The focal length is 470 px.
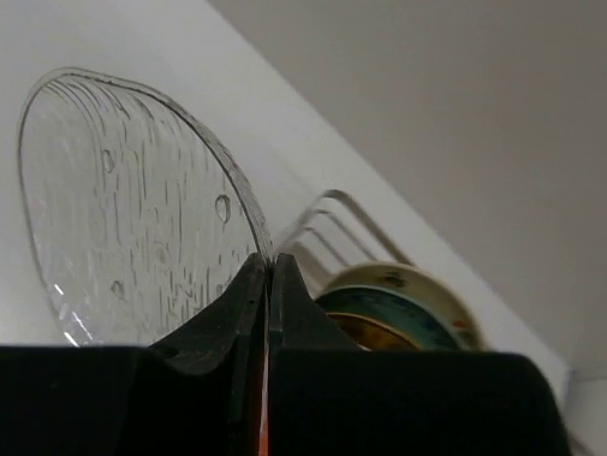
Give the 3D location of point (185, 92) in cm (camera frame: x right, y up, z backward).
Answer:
(-14.0, 16.1, -54.6)

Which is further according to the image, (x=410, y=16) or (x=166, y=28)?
(x=166, y=28)

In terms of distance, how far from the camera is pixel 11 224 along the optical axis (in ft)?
1.334

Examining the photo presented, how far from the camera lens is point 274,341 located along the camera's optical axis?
0.082 meters

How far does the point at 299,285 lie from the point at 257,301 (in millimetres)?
14

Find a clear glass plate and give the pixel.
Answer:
(136, 219)

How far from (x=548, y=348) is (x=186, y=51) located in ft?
2.049

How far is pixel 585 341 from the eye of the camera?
0.626 metres

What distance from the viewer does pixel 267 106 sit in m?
0.595

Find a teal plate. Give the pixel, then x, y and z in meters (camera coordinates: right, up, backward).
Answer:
(400, 303), at (0.073, -0.057, -0.359)

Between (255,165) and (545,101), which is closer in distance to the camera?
(545,101)

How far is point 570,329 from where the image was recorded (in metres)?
0.628

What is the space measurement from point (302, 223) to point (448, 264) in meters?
0.226

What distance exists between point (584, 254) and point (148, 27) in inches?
22.89

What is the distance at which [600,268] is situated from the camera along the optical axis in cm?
54.9

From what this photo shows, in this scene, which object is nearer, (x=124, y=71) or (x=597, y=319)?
(x=124, y=71)

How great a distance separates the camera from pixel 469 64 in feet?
1.585

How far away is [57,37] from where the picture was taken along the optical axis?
494mm

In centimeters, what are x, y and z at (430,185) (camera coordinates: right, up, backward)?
(16.3, 5.4, -60.7)
